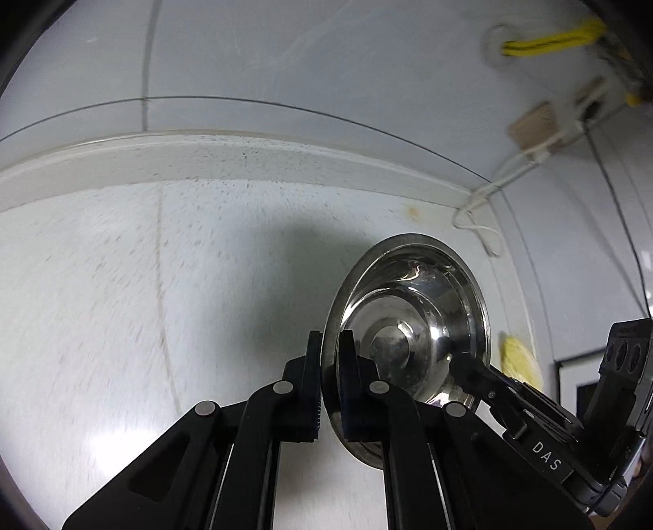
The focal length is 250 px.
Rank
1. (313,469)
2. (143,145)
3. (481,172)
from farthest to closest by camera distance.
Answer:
(481,172) > (313,469) > (143,145)

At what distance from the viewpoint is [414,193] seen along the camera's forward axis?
13.66 inches

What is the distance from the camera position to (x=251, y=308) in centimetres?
19.9

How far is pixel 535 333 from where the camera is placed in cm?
37.0

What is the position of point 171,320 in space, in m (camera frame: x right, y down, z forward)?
(-0.119, 0.035, 0.164)

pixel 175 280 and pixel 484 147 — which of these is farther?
pixel 484 147

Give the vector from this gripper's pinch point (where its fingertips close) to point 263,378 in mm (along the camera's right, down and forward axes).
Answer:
(-50, 48, 53)

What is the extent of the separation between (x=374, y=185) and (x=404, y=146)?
0.066 metres

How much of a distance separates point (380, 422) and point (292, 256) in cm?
18.7

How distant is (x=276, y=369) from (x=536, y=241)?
0.506m

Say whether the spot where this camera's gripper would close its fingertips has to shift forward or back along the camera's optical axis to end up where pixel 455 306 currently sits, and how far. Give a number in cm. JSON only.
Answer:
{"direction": "forward", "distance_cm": 2.0}

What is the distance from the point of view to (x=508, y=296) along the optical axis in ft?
1.366

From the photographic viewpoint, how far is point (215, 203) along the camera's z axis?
8.34 inches

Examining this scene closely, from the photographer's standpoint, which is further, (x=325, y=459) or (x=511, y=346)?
(x=511, y=346)

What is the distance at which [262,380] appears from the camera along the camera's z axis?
0.183 m

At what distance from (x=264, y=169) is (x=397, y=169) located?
16.6 centimetres

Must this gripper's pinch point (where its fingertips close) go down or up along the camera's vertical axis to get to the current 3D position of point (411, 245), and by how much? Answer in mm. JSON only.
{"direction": "up", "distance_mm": 50}

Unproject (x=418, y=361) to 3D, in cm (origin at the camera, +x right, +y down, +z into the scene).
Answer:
(6.0, 5.8, 15.3)

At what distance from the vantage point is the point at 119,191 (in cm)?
16.6

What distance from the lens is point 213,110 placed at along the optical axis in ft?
0.509

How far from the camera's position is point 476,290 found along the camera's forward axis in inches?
5.61

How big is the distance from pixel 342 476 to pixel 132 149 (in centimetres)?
34.4

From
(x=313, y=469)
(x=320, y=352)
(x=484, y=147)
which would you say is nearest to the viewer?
(x=320, y=352)

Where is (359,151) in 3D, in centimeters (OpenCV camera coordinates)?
(3.6, -13.6, 25.4)

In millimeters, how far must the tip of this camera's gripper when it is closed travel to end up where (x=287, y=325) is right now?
85

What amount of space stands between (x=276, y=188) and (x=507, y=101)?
294 millimetres

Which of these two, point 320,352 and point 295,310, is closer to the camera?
point 320,352
